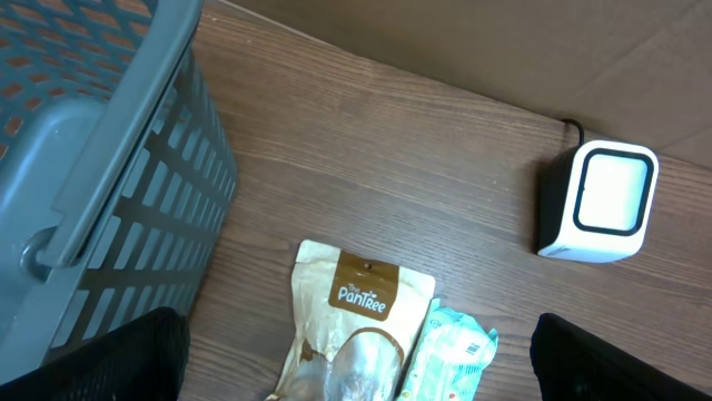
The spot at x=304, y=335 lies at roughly 36.3 cm from the camera.
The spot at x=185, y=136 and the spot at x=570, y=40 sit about 35.6 cm from each other.
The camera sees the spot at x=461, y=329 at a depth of 37.9 cm.
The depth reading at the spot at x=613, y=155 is 36.0 cm.
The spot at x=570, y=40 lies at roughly 34.7 cm from the camera.
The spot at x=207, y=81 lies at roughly 44.9 cm from the camera.
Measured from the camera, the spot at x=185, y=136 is 22.9 cm away.
